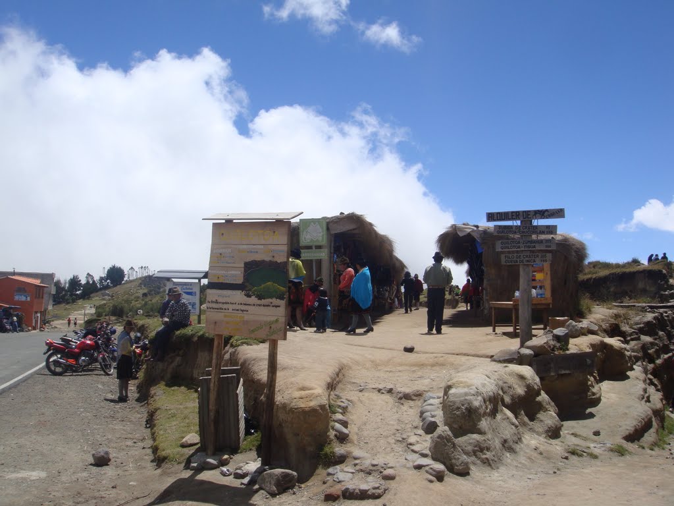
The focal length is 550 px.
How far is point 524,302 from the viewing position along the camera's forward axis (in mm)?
8672

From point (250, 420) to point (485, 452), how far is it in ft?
9.62

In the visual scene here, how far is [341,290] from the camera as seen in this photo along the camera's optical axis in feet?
44.0

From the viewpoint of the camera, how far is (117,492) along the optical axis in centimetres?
564

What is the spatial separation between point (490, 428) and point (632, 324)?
35.8 ft

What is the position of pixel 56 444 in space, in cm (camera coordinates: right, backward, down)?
(-381, -741, 260)

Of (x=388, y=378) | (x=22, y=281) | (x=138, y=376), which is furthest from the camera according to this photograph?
(x=22, y=281)

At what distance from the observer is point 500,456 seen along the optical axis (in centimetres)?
534

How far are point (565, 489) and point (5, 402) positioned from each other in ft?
31.7

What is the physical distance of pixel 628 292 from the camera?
26969mm

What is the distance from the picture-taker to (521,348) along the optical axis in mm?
7820

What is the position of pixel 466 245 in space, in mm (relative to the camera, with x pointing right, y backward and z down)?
(4219, -17781, -247)

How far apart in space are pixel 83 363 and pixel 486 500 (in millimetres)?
12820

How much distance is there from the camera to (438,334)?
1145cm

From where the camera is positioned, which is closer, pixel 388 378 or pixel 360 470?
pixel 360 470

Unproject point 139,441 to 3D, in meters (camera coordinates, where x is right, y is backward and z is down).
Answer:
(-2.89, -7.96, 2.75)

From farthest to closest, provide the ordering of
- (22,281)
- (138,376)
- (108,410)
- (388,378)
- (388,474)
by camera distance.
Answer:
(22,281) → (138,376) → (108,410) → (388,378) → (388,474)

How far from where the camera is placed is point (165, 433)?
747 centimetres

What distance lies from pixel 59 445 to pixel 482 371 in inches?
223

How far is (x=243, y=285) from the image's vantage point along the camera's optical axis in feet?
19.5

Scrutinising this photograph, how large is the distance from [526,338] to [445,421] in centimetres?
371

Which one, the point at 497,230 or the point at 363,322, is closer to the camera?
the point at 497,230

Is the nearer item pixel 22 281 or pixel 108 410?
pixel 108 410
